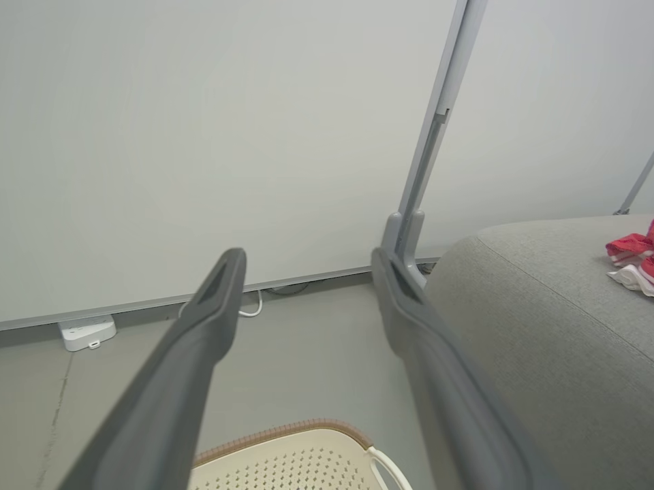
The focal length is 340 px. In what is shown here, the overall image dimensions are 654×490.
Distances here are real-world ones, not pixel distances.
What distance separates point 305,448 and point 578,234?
568 millimetres

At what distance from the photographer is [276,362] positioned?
70.0cm

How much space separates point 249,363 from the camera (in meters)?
0.689

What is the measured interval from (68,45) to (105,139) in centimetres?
13.2

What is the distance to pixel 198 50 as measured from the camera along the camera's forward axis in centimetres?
49.1

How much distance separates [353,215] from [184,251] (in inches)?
15.17

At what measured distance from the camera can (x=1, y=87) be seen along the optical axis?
16.22 inches

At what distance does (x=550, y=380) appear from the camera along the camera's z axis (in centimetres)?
44.0

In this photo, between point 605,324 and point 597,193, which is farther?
point 597,193

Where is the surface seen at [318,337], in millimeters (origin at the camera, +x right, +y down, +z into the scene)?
(-19, 215, 778)

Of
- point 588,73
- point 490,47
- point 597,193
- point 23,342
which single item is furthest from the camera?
point 597,193

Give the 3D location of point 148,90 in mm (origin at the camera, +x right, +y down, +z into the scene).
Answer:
(-274, -238, 490)

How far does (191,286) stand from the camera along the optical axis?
70.7 centimetres

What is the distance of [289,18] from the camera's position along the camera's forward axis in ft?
1.713

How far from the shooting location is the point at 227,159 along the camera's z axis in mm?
600

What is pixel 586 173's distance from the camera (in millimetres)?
1120

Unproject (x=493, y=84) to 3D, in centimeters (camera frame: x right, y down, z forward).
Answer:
(38.9, -37.6, 76.3)

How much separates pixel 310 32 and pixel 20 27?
0.408 meters

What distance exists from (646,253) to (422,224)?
511mm

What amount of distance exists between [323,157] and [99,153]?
0.395 metres

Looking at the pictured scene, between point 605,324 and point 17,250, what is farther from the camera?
point 17,250

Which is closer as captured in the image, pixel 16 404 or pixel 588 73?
pixel 16 404

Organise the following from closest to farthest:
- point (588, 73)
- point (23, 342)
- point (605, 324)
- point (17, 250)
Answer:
1. point (605, 324)
2. point (17, 250)
3. point (23, 342)
4. point (588, 73)
